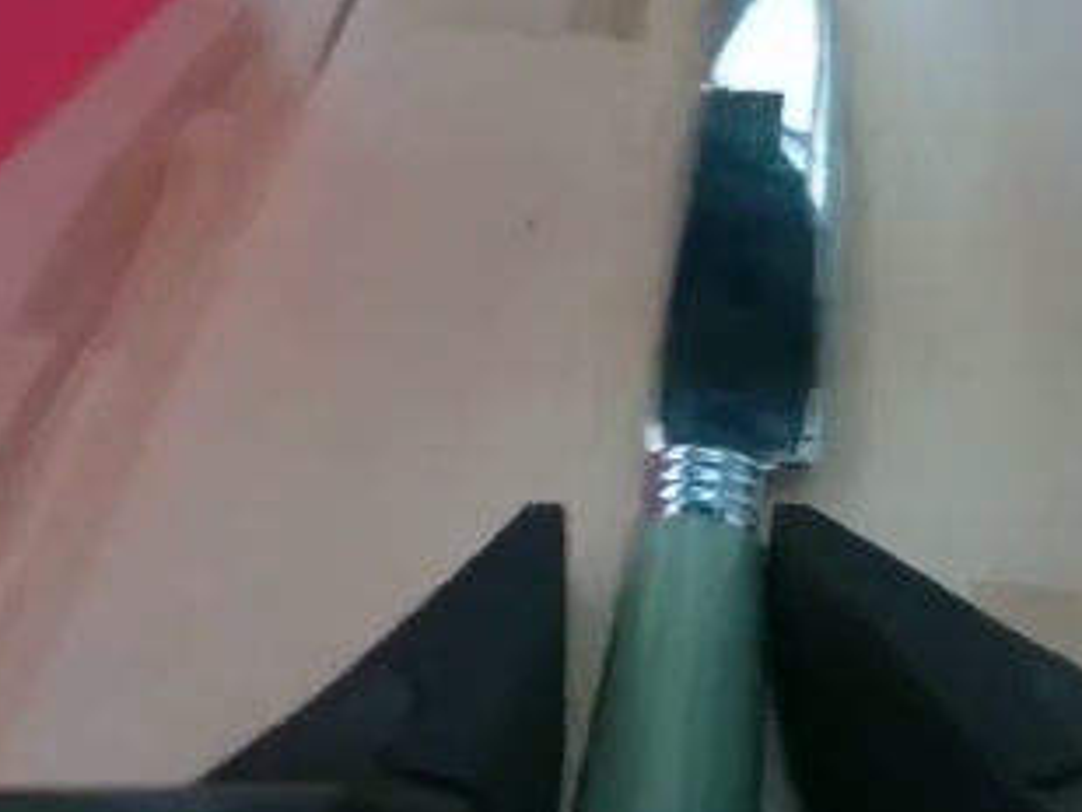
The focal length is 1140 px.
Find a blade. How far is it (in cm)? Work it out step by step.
Position in the image: (754, 208)
Edge pixels: (695, 167), (831, 183)
Size in the image = √((831 − 695)² + (183 − 167)²) = 137 px
Real size ≈ 1.3 cm
Distance from the camera = focal length × real size ÷ size in the image = 1140 × 1.3 ÷ 137 = 10.8 cm
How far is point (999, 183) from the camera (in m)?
0.11
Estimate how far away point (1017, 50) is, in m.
0.12
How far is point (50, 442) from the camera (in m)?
0.10
